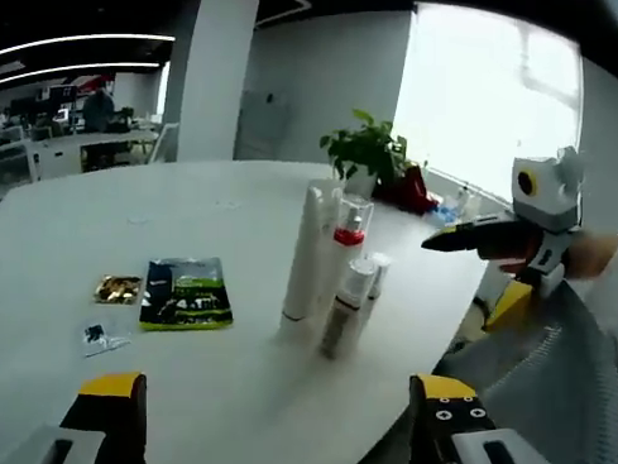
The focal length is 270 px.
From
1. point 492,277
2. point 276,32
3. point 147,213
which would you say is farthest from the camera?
point 276,32

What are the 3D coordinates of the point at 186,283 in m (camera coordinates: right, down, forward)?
(-0.172, 0.071, 0.344)

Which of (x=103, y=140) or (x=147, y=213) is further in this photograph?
(x=103, y=140)

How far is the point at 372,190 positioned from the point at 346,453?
1041mm

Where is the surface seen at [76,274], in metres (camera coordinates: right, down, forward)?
(-0.354, 0.057, 0.291)

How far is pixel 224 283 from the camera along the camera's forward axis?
14.54 inches

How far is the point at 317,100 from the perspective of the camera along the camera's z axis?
285.3cm

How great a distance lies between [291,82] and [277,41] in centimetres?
77.2

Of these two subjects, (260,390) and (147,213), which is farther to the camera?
(147,213)

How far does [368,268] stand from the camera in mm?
252

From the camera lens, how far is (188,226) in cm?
51.6

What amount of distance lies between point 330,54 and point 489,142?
6.362 feet

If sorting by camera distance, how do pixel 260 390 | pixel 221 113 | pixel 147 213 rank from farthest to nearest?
pixel 221 113 > pixel 147 213 > pixel 260 390

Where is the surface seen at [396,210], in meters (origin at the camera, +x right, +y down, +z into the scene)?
(0.347, -0.089, 1.025)

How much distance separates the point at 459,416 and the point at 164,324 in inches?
12.00

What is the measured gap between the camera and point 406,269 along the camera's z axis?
54.8cm

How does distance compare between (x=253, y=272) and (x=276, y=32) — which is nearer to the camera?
(x=253, y=272)

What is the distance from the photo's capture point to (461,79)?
1873 mm

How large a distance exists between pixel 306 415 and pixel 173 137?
2.953 meters

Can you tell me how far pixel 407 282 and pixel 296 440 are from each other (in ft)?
1.261

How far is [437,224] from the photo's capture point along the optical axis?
98.5cm

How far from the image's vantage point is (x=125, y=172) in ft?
2.733

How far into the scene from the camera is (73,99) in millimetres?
2739
